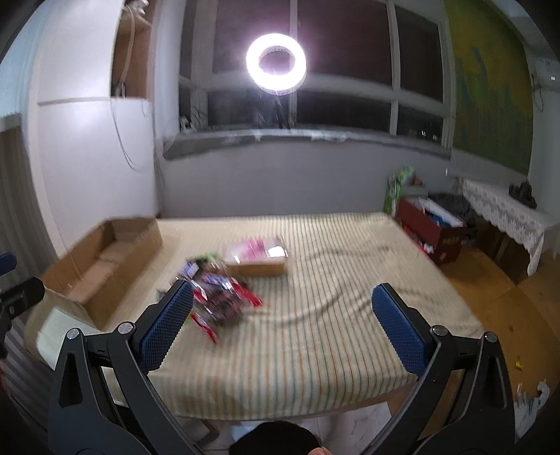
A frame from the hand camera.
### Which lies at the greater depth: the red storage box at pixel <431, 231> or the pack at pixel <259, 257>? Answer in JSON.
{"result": "red storage box"}

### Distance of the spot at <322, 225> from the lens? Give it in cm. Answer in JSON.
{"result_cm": 50.8}

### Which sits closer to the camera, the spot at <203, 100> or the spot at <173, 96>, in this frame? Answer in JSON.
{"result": "spot at <173, 96>"}

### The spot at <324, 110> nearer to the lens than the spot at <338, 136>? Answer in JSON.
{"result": false}

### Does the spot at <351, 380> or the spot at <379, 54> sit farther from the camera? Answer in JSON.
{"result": "spot at <379, 54>"}

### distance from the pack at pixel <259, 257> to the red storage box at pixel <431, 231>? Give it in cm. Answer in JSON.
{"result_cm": 69.6}

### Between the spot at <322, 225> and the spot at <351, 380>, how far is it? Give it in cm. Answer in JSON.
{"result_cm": 36.8}

